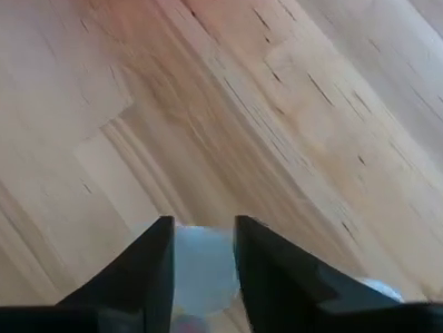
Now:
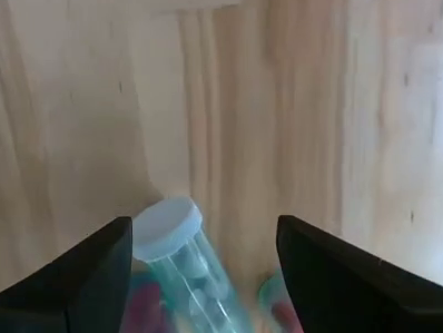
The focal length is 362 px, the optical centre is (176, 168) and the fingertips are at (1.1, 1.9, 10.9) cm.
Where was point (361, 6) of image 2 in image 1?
[211, 57]
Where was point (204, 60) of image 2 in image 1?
[131, 145]
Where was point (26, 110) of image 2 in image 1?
[39, 241]
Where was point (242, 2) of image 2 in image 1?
[134, 100]
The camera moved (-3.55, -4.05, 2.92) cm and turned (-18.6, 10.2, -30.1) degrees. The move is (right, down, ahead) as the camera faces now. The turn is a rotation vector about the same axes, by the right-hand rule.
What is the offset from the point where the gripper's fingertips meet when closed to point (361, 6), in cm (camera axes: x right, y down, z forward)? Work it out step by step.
Match in image 1: (211, 57)
Lens distortion: small
With the camera's turn undone = (211, 57) rotated by (18.6, -10.2, 30.1) degrees = (241, -60)
Disparity in x = 241 - 361 = -120 px
Pixels from centre = 241 - 176 = 65 px
Depth = (focal length × move right - pixels from centre × move ahead) / disparity = (362 × (-3.55) - 65 × 2.92) / (-120) = (-1285.1 - 189.8) / (-120) = -1474.9 / (-120) = 12.3 cm
Right of the camera = (x - centre x) × depth / focal length = (361 - 176) × 12.3 / 362 = 6.3 cm
Down from the camera = (y - centre y) × depth / focal length = (6 - 168) × 12.3 / 362 = -5.5 cm
From the fingertips = (right, down, depth) - fingertips = (6.3, -5.5, 12.3) - (1.1, 1.9, 10.9) = (5.2, -7.4, 1.4) cm
Between the fingers? no
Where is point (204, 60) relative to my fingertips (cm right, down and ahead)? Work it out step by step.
Match in image 1: (131, 145)
Lens distortion: small
With the camera's turn undone = (131, 145) rotated by (18.6, -10.2, 30.1) degrees = (112, -19)
Disparity in x = 112 - 204 = -92 px
Pixels from centre = 112 - 176 = -64 px
Depth = (focal length × move right - pixels from centre × move ahead) / disparity = (362 × (-3.55) - (-64) × 2.92) / (-92) = (-1285.1 - (-186.88)) / (-92) = -1098.22 / (-92) = 11.9 cm
Right of the camera = (x - centre x) × depth / focal length = (204 - 176) × 11.9 / 362 = 0.9 cm
Down from the camera = (y - centre y) × depth / focal length = (60 - 168) × 11.9 / 362 = -3.6 cm
From the fingertips = (right, down, depth) - fingertips = (0.9, -3.6, 11.9) - (1.1, 1.9, 10.9) = (-0.2, -5.5, 1.0) cm
Between the fingers? no
